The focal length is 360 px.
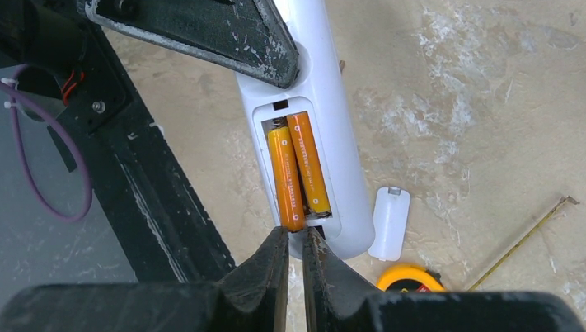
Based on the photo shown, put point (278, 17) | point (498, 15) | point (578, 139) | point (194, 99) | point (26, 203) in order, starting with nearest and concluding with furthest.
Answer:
point (278, 17) → point (578, 139) → point (498, 15) → point (194, 99) → point (26, 203)

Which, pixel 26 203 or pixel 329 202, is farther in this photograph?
pixel 26 203

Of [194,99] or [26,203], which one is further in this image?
[26,203]

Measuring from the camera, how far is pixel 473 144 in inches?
11.12

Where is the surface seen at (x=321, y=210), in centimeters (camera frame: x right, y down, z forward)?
(1.2, 1.8, 14.7)

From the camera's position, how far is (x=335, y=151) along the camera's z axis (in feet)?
0.466

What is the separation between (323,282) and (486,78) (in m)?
0.264

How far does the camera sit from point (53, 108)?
1.400 ft

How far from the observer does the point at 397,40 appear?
0.997 ft

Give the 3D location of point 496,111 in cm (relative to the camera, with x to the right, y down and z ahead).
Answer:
(16.1, -4.3, 27.8)

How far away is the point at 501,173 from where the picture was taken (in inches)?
10.84

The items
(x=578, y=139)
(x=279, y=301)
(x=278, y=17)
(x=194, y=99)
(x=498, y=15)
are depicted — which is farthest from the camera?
(x=194, y=99)

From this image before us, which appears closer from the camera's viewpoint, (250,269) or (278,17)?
(250,269)

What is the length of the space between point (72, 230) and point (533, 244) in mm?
458

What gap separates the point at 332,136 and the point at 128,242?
0.324m

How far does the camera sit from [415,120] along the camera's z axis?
297 millimetres

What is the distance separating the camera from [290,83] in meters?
0.133

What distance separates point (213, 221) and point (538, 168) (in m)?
0.285

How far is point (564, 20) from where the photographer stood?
26.6 cm

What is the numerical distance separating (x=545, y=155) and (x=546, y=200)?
0.034m

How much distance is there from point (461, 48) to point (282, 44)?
0.219m

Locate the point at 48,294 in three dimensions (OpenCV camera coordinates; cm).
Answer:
(-2.3, 1.2, 3.4)

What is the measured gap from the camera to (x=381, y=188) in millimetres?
304
